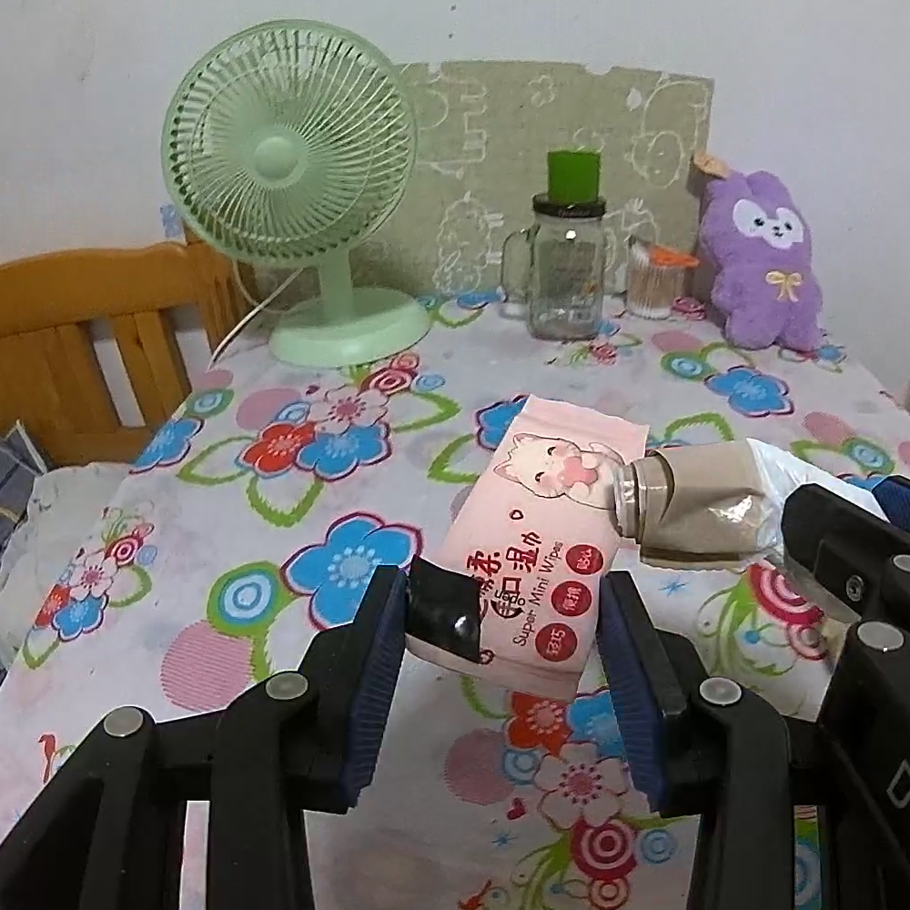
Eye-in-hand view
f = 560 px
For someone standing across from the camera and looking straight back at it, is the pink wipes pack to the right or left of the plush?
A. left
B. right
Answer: B
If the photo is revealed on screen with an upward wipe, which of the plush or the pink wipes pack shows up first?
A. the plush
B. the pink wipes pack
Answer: B
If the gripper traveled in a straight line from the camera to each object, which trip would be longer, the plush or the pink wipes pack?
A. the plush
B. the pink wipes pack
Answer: A
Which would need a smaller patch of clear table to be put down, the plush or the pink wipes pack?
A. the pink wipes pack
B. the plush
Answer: A
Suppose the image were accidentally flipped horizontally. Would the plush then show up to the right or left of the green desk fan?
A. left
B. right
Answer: A
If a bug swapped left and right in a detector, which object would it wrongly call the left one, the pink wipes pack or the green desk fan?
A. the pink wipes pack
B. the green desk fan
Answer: A
